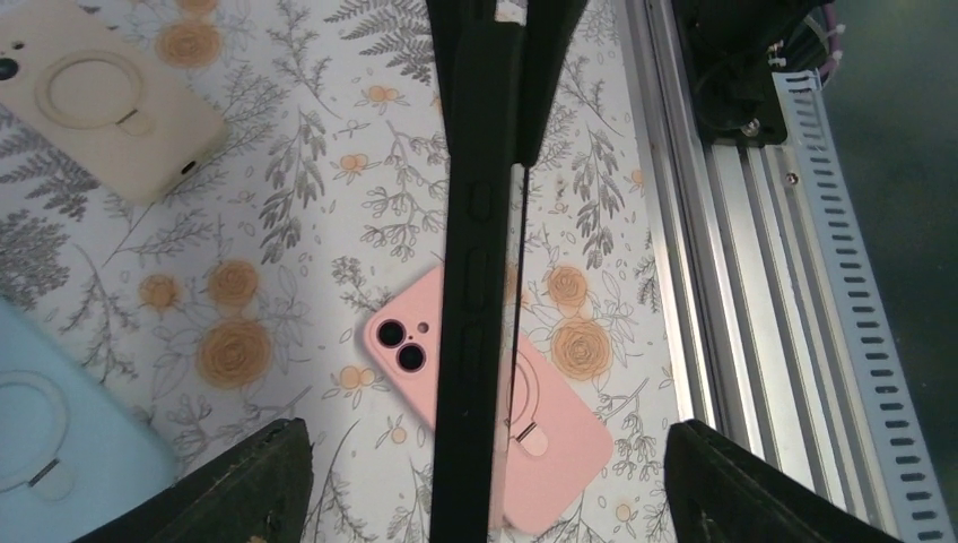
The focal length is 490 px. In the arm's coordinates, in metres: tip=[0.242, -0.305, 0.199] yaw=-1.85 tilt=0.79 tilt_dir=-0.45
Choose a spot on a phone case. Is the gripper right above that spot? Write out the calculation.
Phone case: pixel (560, 440)
Where the gripper would land: (490, 447)
Error right in the picture ≈ 0.070 m
Error up in the picture ≈ 0.001 m
Picture right, in the arm's axes = (cos(yaw), sin(yaw)) = (cos(-1.85), sin(-1.85)) = (-0.276, -0.961)
Picture up, in the arm's axes = (-sin(yaw), cos(yaw)) = (0.961, -0.276)
Move = error right × picture right + error up × picture up = 0.070 × (-0.276, -0.961) + 0.001 × (0.961, -0.276) = (-0.018, -0.068) m
Goal = tip + move = (0.242, -0.305) + (-0.018, -0.068) = (0.224, -0.373) m
Length of the move = √((-0.018)² + (-0.068)²) = 0.070 m
Lined up (within 0.02 m)? 0.070 ≥ 0.02, so no
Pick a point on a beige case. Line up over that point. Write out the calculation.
Beige case: pixel (97, 96)
Where the gripper would land: (490, 447)
Error right in the picture ≈ -0.210 m
Error up in the picture ≈ 0.200 m
Picture right, in the arm's axes = (cos(yaw), sin(yaw)) = (cos(-1.85), sin(-1.85)) = (-0.276, -0.961)
Picture up, in the arm's axes = (-sin(yaw), cos(yaw)) = (0.961, -0.276)
Move = error right × picture right + error up × picture up = -0.210 × (-0.276, -0.961) + 0.200 × (0.961, -0.276) = (0.250, 0.147) m
Goal = tip + move = (0.242, -0.305) + (0.250, 0.147) = (0.492, -0.158) m
Length of the move = √(0.250² + 0.147²) = 0.290 m
Lined up before the move (within 0.02 m)? 0.290 ≥ 0.02, so no
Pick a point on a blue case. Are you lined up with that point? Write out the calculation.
Blue case: pixel (88, 463)
Where the gripper would land: (490, 447)
Error right in the picture ≈ -0.169 m
Error up in the picture ≈ -0.007 m
Picture right, in the arm's axes = (cos(yaw), sin(yaw)) = (cos(-1.85), sin(-1.85)) = (-0.276, -0.961)
Picture up, in the arm's axes = (-sin(yaw), cos(yaw)) = (0.961, -0.276)
Move = error right × picture right + error up × picture up = -0.169 × (-0.276, -0.961) + (-0.007) × (0.961, -0.276) = (0.040, 0.164) m
Goal = tip + move = (0.242, -0.305) + (0.040, 0.164) = (0.282, -0.141) m
Length of the move = √(0.040² + 0.164²) = 0.169 m
Lined up (within 0.02 m)? 0.169 ≥ 0.02, so no
